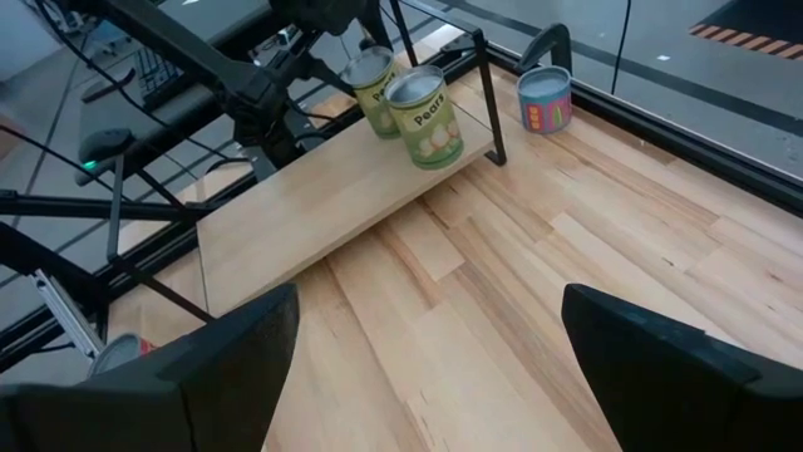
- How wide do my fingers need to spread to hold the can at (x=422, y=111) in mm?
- 62 millimeters.
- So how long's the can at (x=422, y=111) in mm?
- 114 millimeters.
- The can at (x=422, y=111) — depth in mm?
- 432 millimeters.
